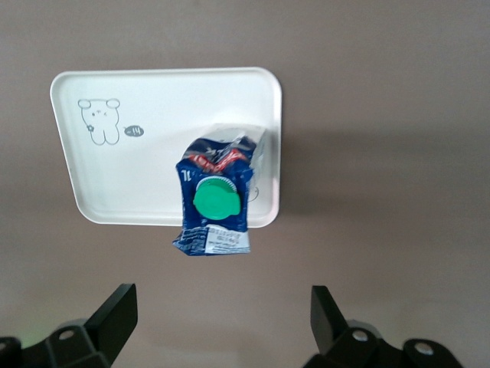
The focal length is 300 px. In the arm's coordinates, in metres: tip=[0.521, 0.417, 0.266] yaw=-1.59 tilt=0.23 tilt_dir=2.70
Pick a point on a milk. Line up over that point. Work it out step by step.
Milk: pixel (218, 200)
Spot straight below the gripper: (245, 212)
Offset right in the image ≈ -0.022 m
Offset up in the image ≈ 0.015 m
Image right, in the arm's axes = (cos(yaw), sin(yaw)) = (cos(-1.59), sin(-1.59)) = (-0.019, -1.000)
Image up, in the arm's axes = (-sin(yaw), cos(yaw)) = (1.000, -0.019)
Move = offset right · image right + offset up · image up = -0.022 · (-0.019, -1.000) + 0.015 · (1.000, -0.019) = (0.015, 0.022) m
New position = tip + move = (0.521, 0.417) + (0.015, 0.022) = (0.536, 0.439) m
Length of the move = √(0.015² + 0.022²) = 0.027 m
Lined up to begin with (within 0.02 m)? 0.027 ≥ 0.02, so no
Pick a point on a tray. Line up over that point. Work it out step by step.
Tray: pixel (153, 169)
Spot straight below the gripper: (245, 212)
Offset right in the image ≈ -0.150 m
Offset up in the image ≈ -0.007 m, ignoring height (the point only appears above the landing spot because of the viewpoint)
Image right, in the arm's axes = (cos(yaw), sin(yaw)) = (cos(-1.59), sin(-1.59)) = (-0.019, -1.000)
Image up, in the arm's axes = (-sin(yaw), cos(yaw)) = (1.000, -0.019)
Move = offset right · image right + offset up · image up = -0.150 · (-0.019, -1.000) + (-0.007) · (1.000, -0.019) = (-0.004, 0.150) m
New position = tip + move = (0.521, 0.417) + (-0.004, 0.150) = (0.517, 0.567) m
Length of the move = √((-0.004)² + 0.150²) = 0.150 m
Lined up to begin with (within 0.02 m)? 0.150 ≥ 0.02, so no
